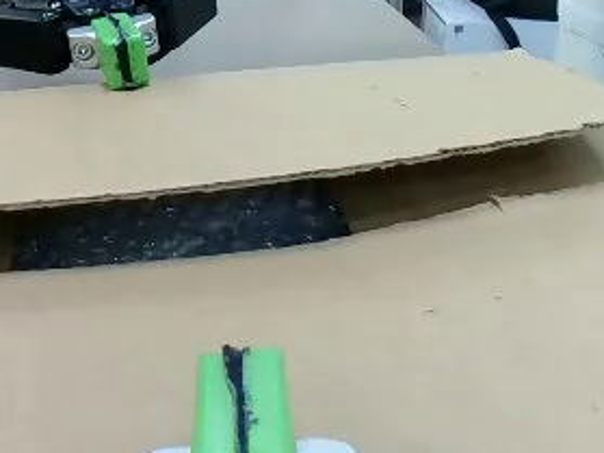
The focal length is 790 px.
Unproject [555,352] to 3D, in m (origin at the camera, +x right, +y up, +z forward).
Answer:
(0.062, -0.031, 0.183)

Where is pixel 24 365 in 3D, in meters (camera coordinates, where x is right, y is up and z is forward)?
(-0.063, -0.033, 0.171)

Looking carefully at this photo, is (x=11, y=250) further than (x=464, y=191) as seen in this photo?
No

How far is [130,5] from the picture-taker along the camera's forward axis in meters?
0.351

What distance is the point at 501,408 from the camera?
167mm

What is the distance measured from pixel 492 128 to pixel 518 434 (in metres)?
0.135

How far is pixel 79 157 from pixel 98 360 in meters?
0.093

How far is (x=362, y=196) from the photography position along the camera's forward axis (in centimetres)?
25.9

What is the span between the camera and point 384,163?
246mm

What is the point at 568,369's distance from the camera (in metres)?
0.179

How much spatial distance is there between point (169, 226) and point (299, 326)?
66mm

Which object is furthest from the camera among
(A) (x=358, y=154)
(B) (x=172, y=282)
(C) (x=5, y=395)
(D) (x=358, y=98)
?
(D) (x=358, y=98)

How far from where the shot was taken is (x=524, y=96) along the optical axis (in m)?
0.304

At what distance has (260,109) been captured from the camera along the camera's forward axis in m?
0.288

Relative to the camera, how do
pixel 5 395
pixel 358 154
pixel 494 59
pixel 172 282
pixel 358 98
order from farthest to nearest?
pixel 494 59
pixel 358 98
pixel 358 154
pixel 172 282
pixel 5 395

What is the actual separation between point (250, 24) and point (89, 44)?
389 mm

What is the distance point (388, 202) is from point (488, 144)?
39mm

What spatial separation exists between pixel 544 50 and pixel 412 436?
1945 millimetres

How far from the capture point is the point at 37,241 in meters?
0.226

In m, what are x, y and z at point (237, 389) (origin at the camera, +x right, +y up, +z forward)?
(-0.011, -0.029, 0.137)

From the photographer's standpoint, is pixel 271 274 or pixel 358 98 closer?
pixel 271 274

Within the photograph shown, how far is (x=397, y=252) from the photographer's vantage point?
22.1cm

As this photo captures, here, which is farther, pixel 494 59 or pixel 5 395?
pixel 494 59
